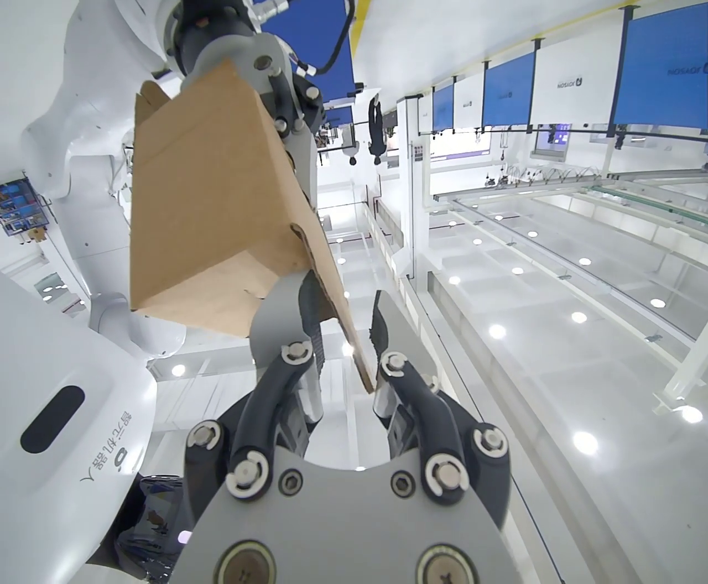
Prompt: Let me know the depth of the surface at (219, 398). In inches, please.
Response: 201.1 inches

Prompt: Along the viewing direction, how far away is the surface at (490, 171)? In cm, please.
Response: 670.5 centimetres

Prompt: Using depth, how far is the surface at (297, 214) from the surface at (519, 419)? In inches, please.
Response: 186.6 inches

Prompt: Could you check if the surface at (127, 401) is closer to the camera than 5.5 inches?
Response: no

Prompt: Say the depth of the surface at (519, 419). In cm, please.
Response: 370.0 centimetres

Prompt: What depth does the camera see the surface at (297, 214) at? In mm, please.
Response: 104 millimetres

